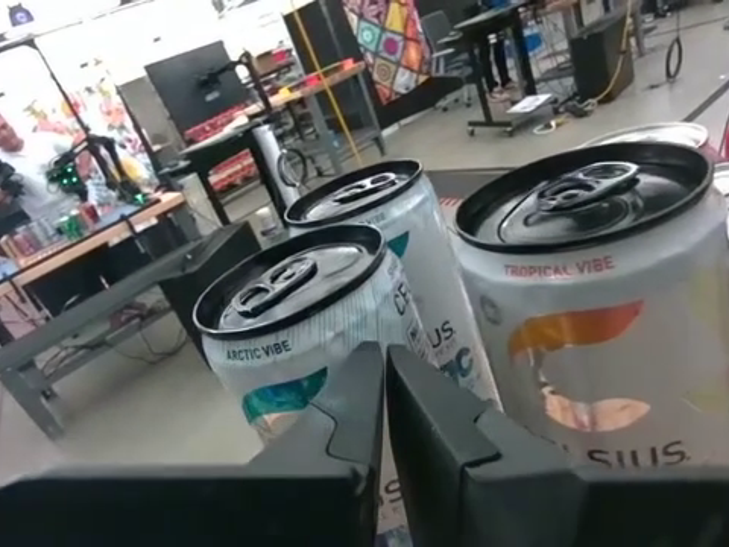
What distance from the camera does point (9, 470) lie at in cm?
222.2

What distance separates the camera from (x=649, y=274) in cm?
9.6

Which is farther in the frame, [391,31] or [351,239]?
[391,31]

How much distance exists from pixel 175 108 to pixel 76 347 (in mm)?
1509

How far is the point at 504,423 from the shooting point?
70mm

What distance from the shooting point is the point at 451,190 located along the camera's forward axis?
3.326 metres

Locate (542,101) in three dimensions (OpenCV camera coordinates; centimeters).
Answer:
(137.7, -133.5, 388.8)

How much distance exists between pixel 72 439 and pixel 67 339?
2.030ft

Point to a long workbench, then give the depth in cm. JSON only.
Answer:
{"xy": [76, 249], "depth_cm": 229.2}

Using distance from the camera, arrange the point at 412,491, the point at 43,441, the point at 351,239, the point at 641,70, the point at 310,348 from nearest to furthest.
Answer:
the point at 412,491 → the point at 310,348 → the point at 351,239 → the point at 43,441 → the point at 641,70

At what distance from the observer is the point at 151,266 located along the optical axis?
2.579 m

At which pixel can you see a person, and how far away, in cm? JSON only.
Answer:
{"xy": [8, 145], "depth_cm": 266.7}

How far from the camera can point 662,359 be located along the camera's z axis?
105 mm

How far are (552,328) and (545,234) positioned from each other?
20 millimetres

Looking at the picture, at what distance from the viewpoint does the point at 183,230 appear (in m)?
2.818

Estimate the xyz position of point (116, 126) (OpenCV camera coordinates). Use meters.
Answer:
(-1.839, -1.084, 3.538)

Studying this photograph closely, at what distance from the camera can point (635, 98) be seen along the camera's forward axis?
3651mm

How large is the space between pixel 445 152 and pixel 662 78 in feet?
5.481

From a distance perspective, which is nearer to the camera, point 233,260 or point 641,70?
point 233,260
